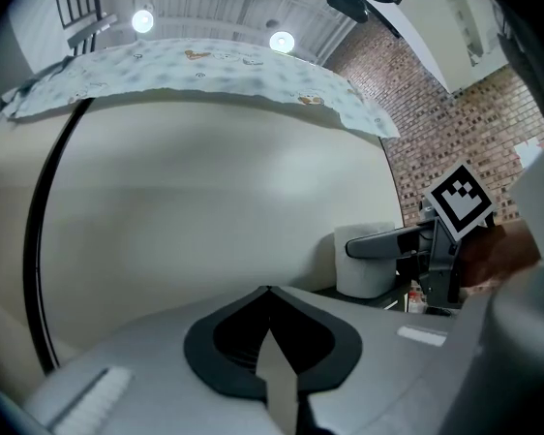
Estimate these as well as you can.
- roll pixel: (360, 261)
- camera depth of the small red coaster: not in this picture
